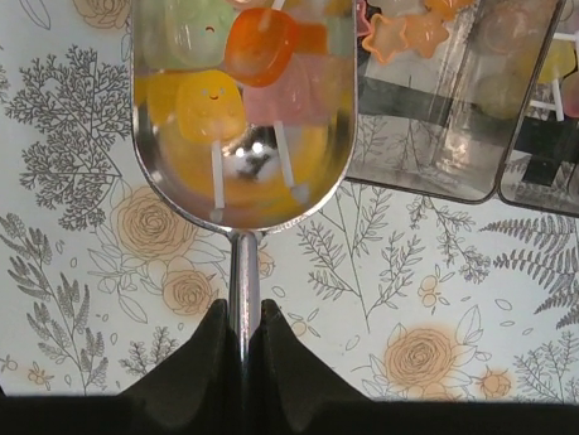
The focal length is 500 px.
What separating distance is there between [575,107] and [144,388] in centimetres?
25.7

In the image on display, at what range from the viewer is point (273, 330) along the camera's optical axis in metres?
0.113

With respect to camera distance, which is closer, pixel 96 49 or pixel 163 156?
pixel 163 156

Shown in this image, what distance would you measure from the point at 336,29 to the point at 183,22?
3.9cm

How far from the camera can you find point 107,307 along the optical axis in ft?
0.833

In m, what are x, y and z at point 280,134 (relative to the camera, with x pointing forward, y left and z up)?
(0.127, 0.003, 0.021)

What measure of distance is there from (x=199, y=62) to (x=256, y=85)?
0.60 inches

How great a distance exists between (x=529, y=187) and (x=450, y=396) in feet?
0.437

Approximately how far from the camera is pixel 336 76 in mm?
131

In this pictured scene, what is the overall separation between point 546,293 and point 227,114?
24.7 cm

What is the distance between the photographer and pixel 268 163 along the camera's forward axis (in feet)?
0.416

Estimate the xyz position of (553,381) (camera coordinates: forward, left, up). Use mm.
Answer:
(315, -164, -103)

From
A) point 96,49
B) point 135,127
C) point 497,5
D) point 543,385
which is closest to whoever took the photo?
point 135,127

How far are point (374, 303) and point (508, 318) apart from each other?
0.084 metres

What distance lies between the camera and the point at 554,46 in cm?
25.1

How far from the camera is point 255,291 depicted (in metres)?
0.119

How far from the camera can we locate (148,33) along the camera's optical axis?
0.125 meters

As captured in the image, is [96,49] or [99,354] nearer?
[96,49]

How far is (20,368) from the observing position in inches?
10.04

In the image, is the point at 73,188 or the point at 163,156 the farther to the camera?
the point at 73,188

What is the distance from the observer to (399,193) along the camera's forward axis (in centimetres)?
26.4

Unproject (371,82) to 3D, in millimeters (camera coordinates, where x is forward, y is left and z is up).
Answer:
(244, -39, 64)

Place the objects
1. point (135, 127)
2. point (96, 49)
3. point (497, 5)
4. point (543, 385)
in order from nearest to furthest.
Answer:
point (135, 127) < point (96, 49) < point (497, 5) < point (543, 385)
